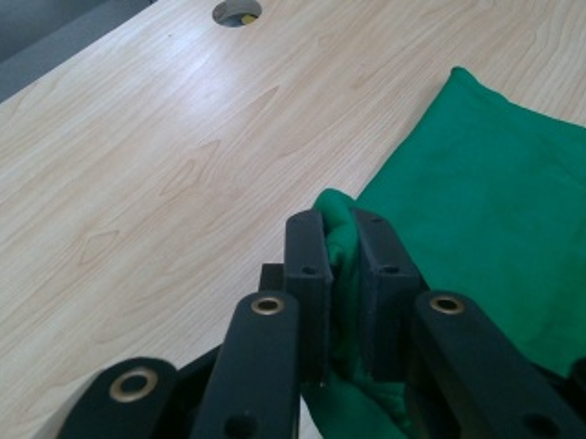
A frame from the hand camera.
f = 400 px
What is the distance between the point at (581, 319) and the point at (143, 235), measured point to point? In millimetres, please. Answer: 268 mm
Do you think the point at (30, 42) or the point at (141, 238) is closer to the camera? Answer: the point at (141, 238)
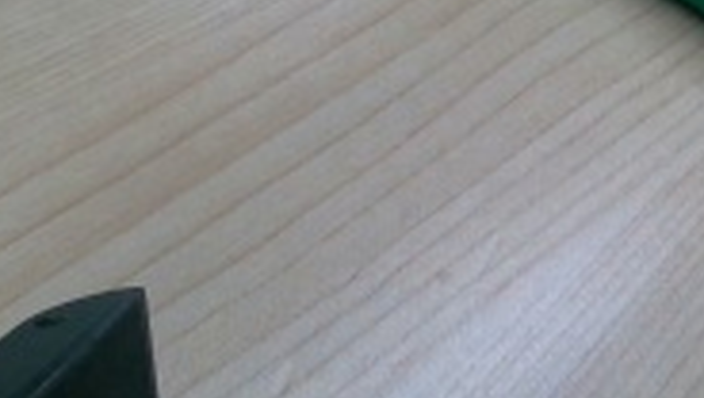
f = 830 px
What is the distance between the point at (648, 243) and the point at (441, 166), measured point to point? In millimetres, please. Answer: 42 mm
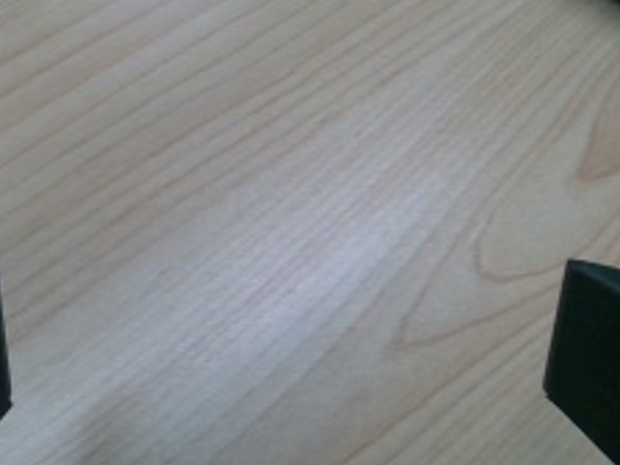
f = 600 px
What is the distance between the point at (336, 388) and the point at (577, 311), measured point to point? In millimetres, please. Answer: 57 mm
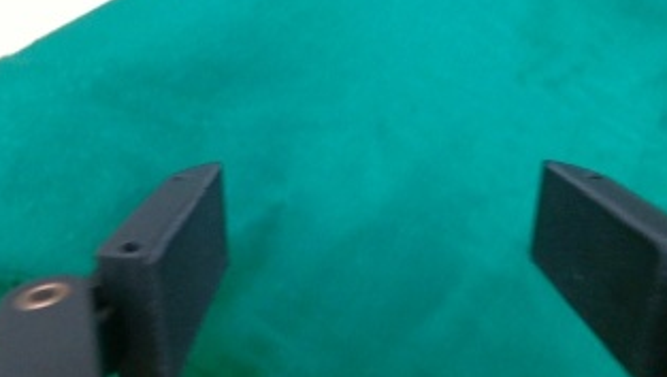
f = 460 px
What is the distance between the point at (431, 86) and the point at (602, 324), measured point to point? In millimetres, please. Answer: 98 mm
